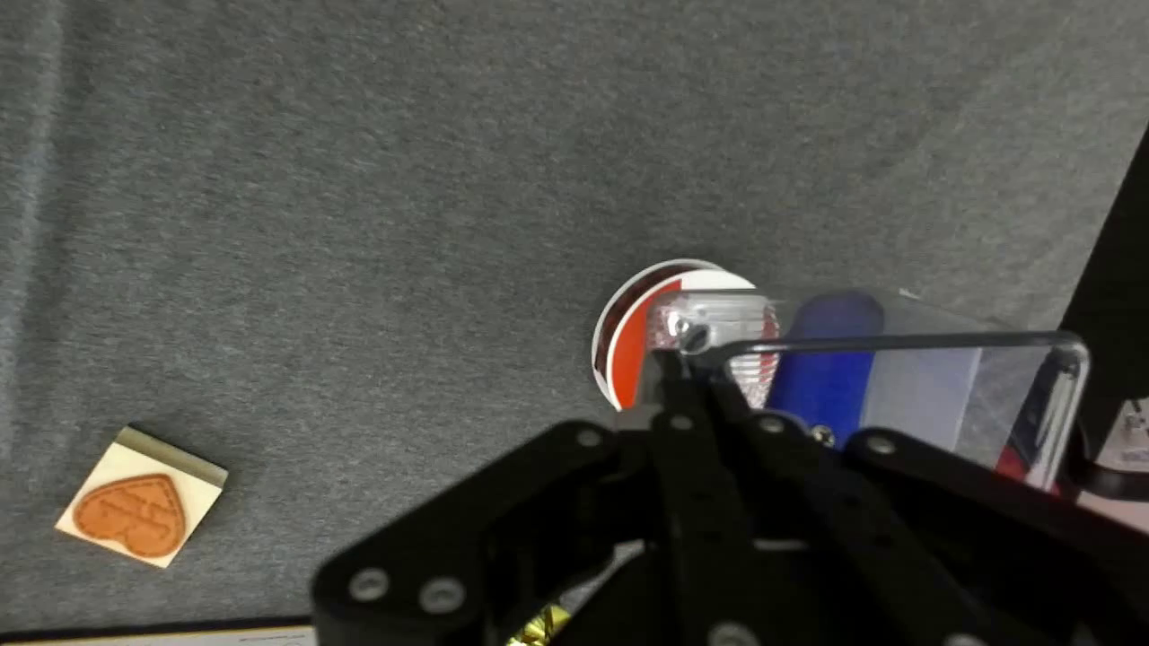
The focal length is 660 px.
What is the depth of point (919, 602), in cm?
7.5
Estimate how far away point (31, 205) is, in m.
0.271
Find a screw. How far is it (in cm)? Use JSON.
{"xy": [444, 593], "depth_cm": 8.6}
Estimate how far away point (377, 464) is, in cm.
35.1
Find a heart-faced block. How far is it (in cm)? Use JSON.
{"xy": [149, 492], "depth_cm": 30.2}
